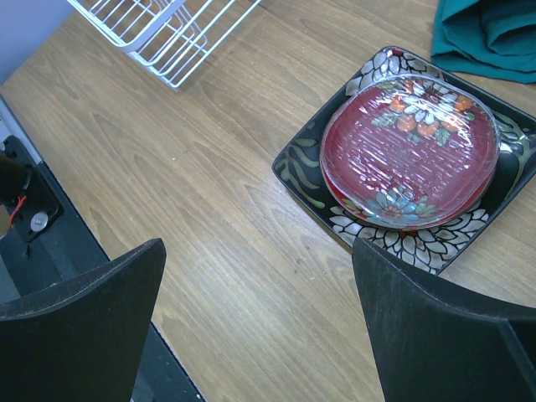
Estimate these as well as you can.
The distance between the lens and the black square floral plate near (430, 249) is 0.287 meters.
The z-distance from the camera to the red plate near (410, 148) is 0.312 meters.
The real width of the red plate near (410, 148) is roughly 0.151 meters.
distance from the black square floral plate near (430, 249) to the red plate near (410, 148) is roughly 0.096 meters
